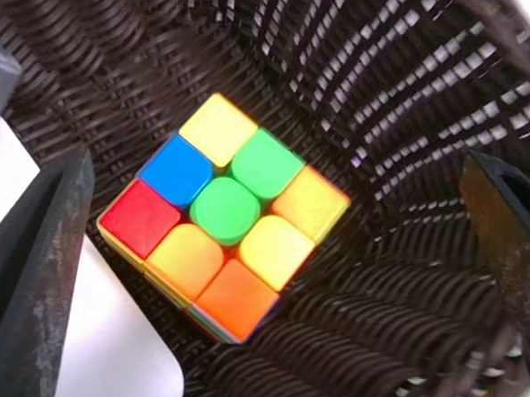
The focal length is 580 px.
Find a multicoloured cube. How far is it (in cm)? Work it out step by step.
Position in the image: (225, 213)
Endpoints: (162, 290), (284, 146)
Span in the image = √((284 − 162)² + (290 − 146)²) = 189 px
Actual span ≈ 5.8 cm
Distance from the camera = focal length × actual span ÷ span in the image = 580 × 5.8 ÷ 189 = 17.8 cm
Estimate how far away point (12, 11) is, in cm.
19.4
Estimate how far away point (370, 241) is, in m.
0.24
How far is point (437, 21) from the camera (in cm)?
17.9
